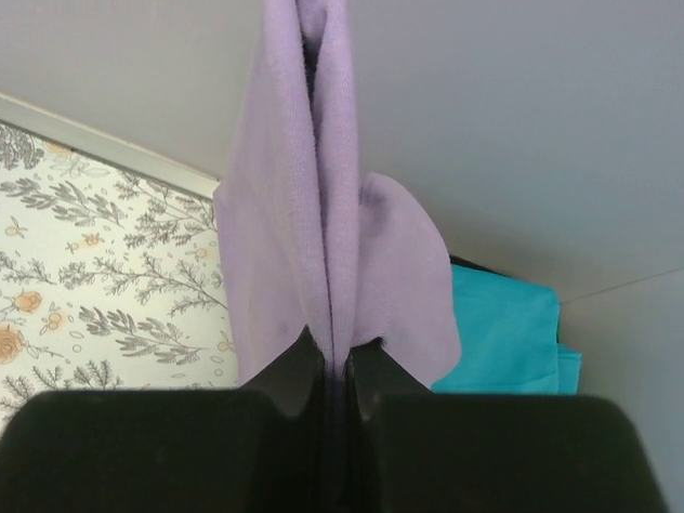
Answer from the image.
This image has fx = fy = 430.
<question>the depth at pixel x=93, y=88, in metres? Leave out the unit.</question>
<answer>0.350</answer>
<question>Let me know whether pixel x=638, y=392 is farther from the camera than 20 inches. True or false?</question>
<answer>False</answer>
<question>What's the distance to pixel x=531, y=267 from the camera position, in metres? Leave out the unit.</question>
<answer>0.421</answer>
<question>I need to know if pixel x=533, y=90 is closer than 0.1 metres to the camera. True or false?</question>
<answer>False</answer>
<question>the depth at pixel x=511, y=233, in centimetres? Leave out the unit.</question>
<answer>37.2</answer>
